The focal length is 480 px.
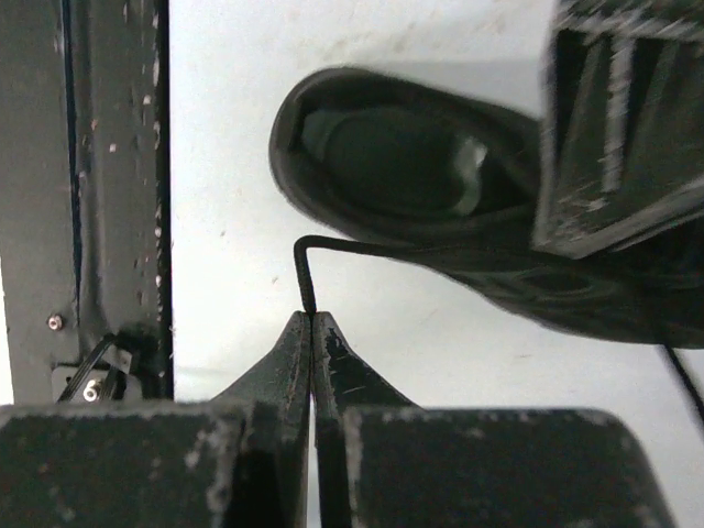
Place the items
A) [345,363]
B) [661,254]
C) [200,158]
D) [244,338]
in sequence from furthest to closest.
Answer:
[244,338] → [200,158] → [661,254] → [345,363]

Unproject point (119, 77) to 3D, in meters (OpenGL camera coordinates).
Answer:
(-0.148, 0.118, -0.288)

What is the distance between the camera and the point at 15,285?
0.31m

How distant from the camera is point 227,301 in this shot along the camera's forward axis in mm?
313

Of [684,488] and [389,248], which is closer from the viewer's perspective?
[389,248]

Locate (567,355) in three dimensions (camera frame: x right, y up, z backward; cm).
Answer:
(13.4, -5.8, -30.7)

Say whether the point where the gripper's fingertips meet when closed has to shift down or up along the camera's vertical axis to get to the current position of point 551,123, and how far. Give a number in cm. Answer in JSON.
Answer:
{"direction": "up", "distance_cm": 6.1}

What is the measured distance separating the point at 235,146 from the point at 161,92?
5.9cm

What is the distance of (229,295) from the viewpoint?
31.2 cm

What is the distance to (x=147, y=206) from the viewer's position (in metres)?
0.30

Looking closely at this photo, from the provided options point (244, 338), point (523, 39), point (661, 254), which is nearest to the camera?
point (661, 254)

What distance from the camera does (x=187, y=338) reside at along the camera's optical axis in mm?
320

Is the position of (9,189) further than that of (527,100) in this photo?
Yes

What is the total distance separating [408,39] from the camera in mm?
278

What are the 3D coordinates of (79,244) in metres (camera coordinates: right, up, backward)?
(-0.186, 0.013, -0.308)

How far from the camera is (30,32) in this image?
28.2cm

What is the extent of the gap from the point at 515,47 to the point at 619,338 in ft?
0.56

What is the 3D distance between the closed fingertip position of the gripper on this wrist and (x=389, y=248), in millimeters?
84

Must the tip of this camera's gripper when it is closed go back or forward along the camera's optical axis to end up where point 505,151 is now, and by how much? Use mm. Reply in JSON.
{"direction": "forward", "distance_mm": 48}

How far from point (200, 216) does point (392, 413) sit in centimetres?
29.0

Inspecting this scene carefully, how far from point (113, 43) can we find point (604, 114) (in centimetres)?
28.2

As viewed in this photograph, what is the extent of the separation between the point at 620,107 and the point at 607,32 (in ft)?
0.06

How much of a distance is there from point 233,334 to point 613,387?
246 millimetres

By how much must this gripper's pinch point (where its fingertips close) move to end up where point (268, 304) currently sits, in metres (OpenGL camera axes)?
(-0.042, -0.009, -0.163)

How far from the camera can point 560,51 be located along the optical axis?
13.6cm

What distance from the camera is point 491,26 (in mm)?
274

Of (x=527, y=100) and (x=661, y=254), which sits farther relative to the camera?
(x=527, y=100)
